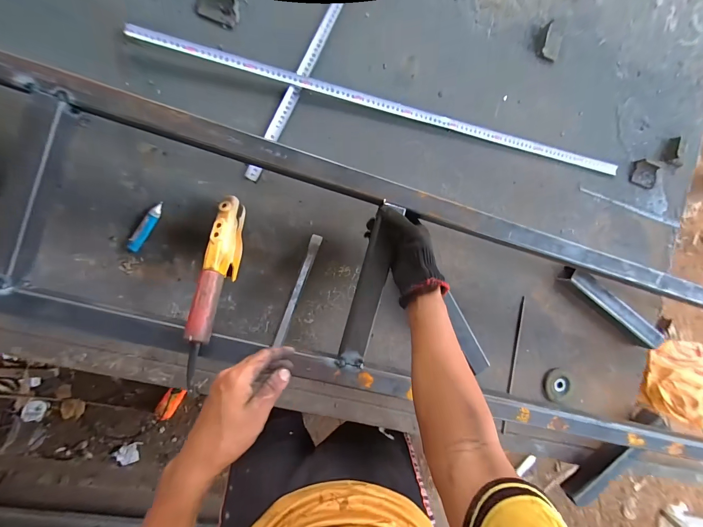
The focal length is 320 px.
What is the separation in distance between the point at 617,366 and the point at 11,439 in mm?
1844

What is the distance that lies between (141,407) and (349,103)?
4.222 feet

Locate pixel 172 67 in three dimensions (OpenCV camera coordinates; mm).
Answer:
(-305, -335, 541)

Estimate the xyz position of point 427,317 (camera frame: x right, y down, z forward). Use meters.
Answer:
(0.106, 0.075, 0.441)

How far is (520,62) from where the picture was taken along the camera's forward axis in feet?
2.127

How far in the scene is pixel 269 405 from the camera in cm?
34.0

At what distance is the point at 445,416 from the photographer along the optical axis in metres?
0.365

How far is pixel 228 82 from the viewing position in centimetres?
55.9

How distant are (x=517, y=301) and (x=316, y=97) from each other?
1.895 ft

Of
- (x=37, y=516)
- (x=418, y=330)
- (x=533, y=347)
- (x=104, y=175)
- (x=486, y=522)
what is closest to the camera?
(x=486, y=522)

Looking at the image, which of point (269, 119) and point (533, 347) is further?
point (533, 347)

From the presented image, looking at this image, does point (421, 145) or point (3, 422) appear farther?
point (3, 422)

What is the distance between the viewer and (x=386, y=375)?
0.529 m

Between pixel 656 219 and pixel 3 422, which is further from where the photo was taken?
pixel 3 422

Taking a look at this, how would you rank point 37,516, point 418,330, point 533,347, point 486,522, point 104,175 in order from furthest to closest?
1. point 37,516
2. point 533,347
3. point 104,175
4. point 418,330
5. point 486,522

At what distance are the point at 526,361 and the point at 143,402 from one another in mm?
1282

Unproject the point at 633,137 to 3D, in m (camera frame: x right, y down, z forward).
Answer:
(0.624, -0.279, 0.701)

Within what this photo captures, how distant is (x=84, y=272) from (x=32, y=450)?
3.439 ft

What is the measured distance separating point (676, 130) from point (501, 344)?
0.622m

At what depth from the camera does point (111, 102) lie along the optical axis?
44.9 cm

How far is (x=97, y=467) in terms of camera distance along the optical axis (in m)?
1.097

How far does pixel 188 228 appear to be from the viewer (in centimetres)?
55.8

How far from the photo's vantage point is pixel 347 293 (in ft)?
2.010
